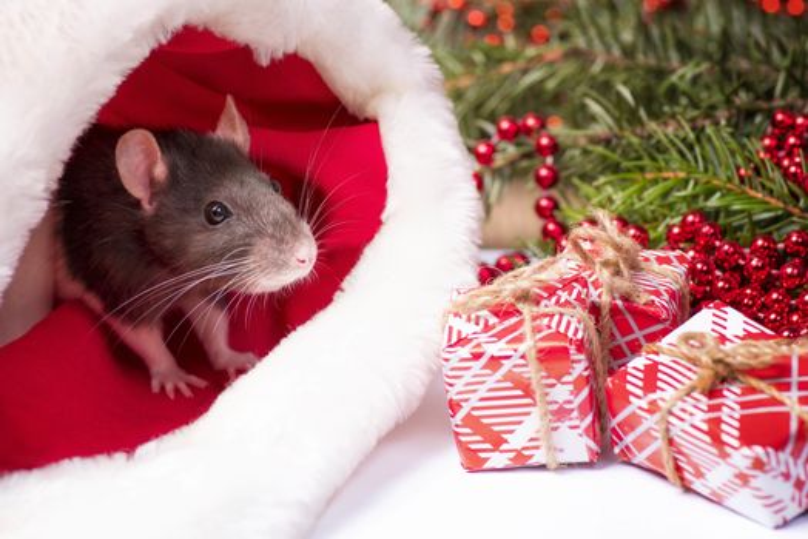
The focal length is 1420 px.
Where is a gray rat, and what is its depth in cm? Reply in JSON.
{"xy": [175, 237], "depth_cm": 43.3}
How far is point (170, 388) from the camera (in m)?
0.430
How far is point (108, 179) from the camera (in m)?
0.438
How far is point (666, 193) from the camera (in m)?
0.497
